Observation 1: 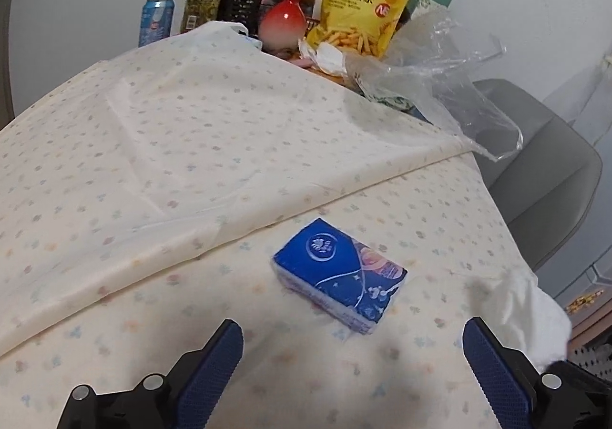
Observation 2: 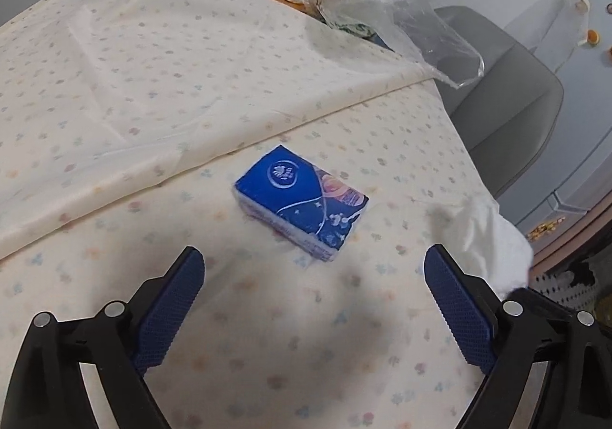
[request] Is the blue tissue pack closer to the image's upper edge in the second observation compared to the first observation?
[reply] yes
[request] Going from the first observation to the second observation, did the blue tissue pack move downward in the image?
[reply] no
